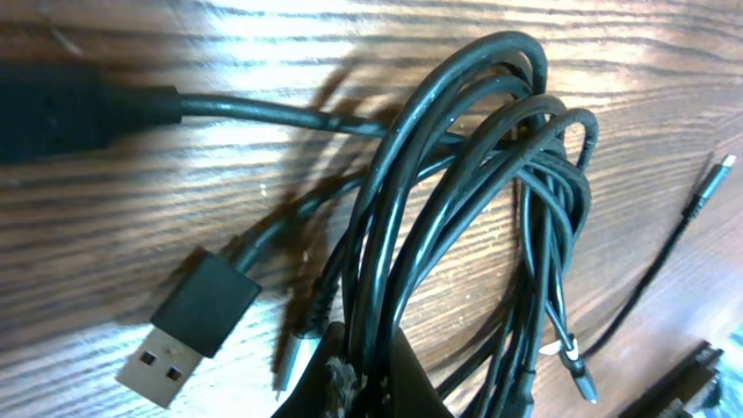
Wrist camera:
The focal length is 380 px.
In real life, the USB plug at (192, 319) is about 33 mm long.
